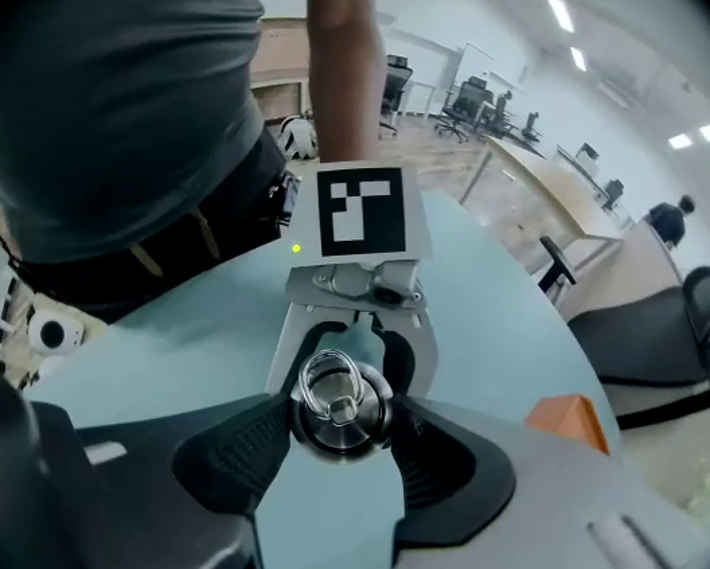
(1) Could you figure out which of pixel x=460, y=296 and pixel x=362, y=228 is farther away?
Solution: pixel x=460, y=296
(2) Could you figure out which of pixel x=511, y=367 and pixel x=429, y=354 is farther away?
Solution: pixel x=511, y=367
(3) Could you figure out which of pixel x=377, y=205 and pixel x=397, y=301 is farther away?
Solution: pixel x=397, y=301
(4) How far does pixel x=420, y=226 lie from the point of view of this shot? Use centimeters. Digits only.
Solution: 11.2
(5) If I drew a straight line from pixel x=397, y=301 to pixel x=420, y=226, how long would it be? Use centimeters. Digits only.
Solution: 4.9
(6) Estimate, in the real 3D scene, the distance from pixel x=429, y=354 to pixel x=460, y=296. Use centimeters. Digits only.
Solution: 19.6
